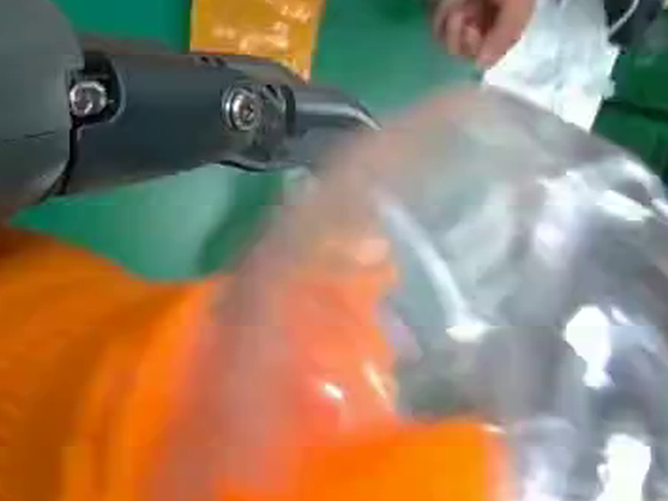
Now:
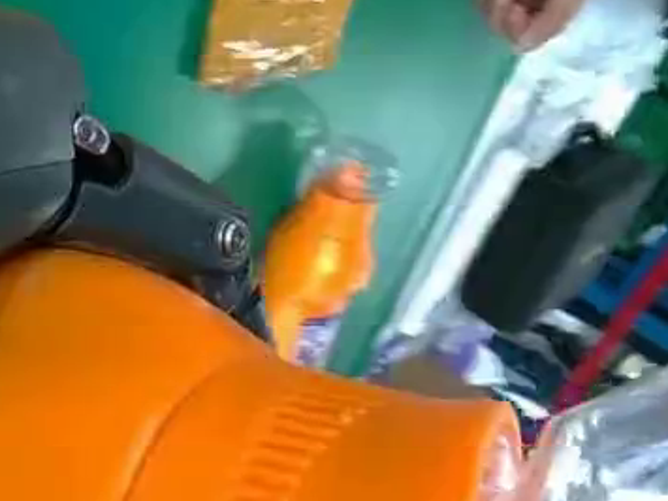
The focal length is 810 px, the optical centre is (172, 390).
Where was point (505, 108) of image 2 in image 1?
hidden
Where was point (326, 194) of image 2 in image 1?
hidden
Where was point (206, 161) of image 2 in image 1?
[206, 210]
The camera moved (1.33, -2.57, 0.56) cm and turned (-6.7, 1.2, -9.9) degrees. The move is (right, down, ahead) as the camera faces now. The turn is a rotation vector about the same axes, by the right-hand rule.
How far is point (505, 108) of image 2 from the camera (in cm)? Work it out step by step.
Same point in image 1: hidden, so can't triangulate
Depth by eye ≈ 68.9 cm
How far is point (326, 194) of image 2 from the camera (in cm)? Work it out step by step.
Same point in image 1: hidden, so can't triangulate
Depth by eye ≈ 51.1 cm
